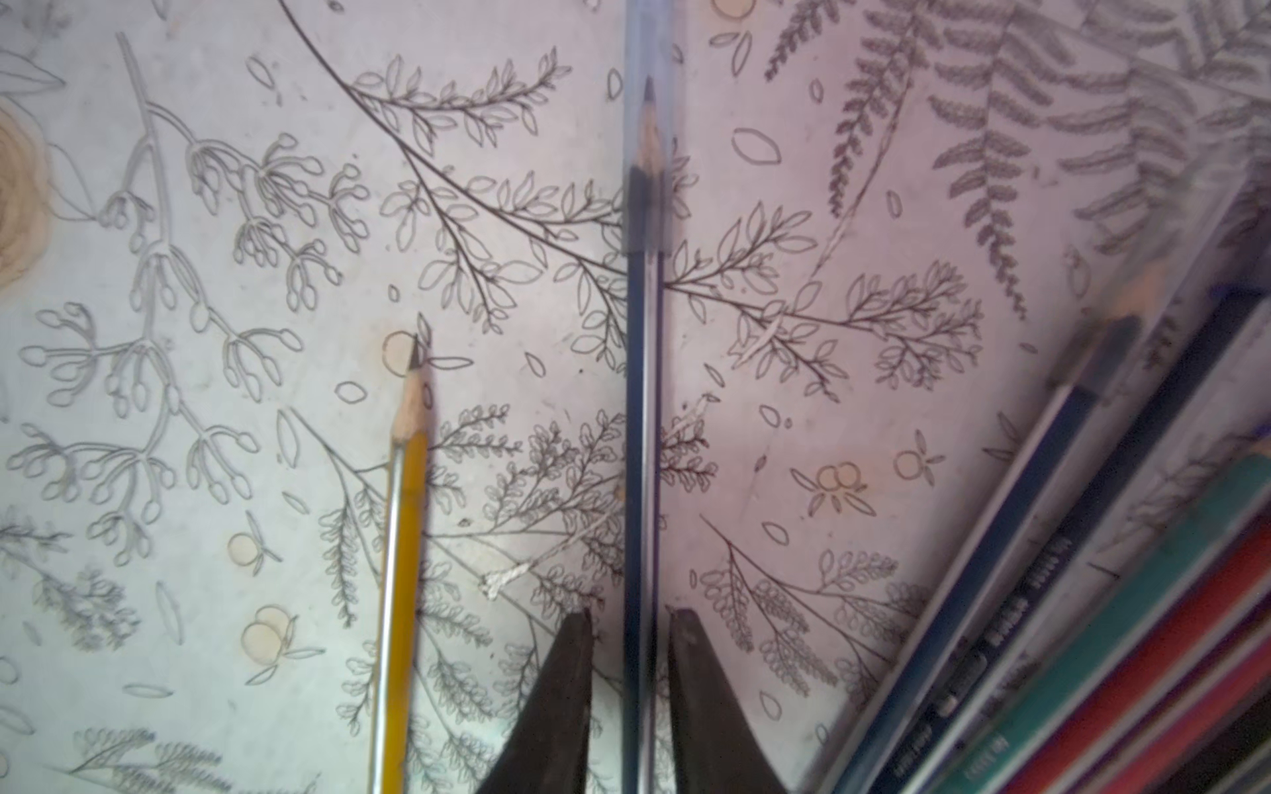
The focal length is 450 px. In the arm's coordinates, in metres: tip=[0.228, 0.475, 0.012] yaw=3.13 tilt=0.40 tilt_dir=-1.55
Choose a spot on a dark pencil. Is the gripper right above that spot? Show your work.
Dark pencil: at (642, 413)
Spot straight below the gripper: (630, 644)
Error right in the picture ≈ 0.002 m
Error up in the picture ≈ 0.047 m
Picture right, in the arm's axes = (cos(yaw), sin(yaw)) = (cos(3.13), sin(3.13)) = (-1.000, 0.012)
Picture up, in the arm's axes = (-sin(yaw), cos(yaw)) = (-0.012, -1.000)
Move = error right × picture right + error up × picture up = 0.002 × (-1.000, 0.012) + 0.047 × (-0.012, -1.000) = (-0.003, -0.047) m
Target = tip + move = (0.228, 0.475) + (-0.003, -0.047) = (0.225, 0.428) m
Length of the move = √((-0.003)² + (-0.047)²) = 0.047 m
Lined up (within 0.02 m)? 0.047 ≥ 0.02, so no
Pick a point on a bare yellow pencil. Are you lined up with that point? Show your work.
Bare yellow pencil: at (402, 549)
Spot straight below the gripper: (630, 644)
Error right in the picture ≈ -0.047 m
Error up in the picture ≈ 0.019 m
Picture right, in the arm's axes = (cos(yaw), sin(yaw)) = (cos(3.13), sin(3.13)) = (-1.000, 0.012)
Picture up, in the arm's axes = (-sin(yaw), cos(yaw)) = (-0.012, -1.000)
Move = error right × picture right + error up × picture up = -0.047 × (-1.000, 0.012) + 0.019 × (-0.012, -1.000) = (0.047, -0.020) m
Target = tip + move = (0.228, 0.475) + (0.047, -0.020) = (0.275, 0.455) m
Length of the move = √(0.047² + (-0.020)²) = 0.051 m
Lined up (within 0.02 m)? 0.051 ≥ 0.02, so no
